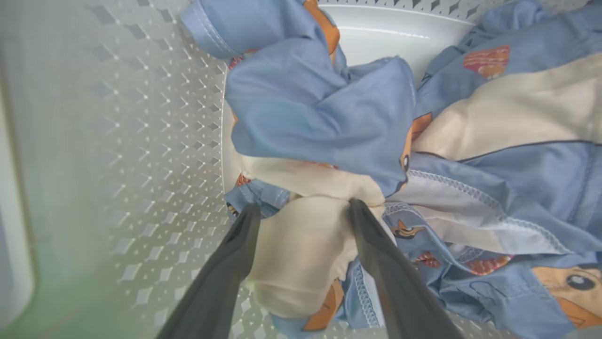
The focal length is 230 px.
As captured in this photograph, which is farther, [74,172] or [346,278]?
[346,278]

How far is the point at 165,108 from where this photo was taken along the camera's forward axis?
0.11 meters

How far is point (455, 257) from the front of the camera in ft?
0.42

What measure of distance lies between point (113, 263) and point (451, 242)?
161 millimetres

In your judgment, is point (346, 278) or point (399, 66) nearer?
point (399, 66)

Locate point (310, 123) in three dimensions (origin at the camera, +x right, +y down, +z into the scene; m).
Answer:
(0.004, -0.021, 0.086)

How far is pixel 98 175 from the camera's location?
0.265 ft

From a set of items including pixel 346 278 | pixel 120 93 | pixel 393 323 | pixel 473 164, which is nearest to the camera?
pixel 393 323

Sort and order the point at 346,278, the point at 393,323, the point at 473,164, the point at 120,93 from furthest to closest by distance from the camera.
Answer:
the point at 346,278, the point at 473,164, the point at 120,93, the point at 393,323

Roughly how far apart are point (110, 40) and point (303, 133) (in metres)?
0.07

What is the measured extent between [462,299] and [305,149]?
0.491ft

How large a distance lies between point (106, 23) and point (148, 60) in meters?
0.02

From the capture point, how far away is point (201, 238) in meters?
0.14

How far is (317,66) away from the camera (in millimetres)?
88

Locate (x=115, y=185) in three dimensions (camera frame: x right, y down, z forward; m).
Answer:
(-0.071, 0.002, 0.088)

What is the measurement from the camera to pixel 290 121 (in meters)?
0.09

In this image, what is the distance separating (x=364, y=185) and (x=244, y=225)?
52 millimetres

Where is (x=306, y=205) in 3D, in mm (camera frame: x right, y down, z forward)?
(3, 10, 96)

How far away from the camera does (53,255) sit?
2.68 inches

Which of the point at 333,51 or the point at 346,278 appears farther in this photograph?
the point at 346,278

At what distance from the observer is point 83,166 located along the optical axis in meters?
0.07

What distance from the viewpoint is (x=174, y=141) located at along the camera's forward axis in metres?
0.12

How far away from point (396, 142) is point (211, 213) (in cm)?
11.8
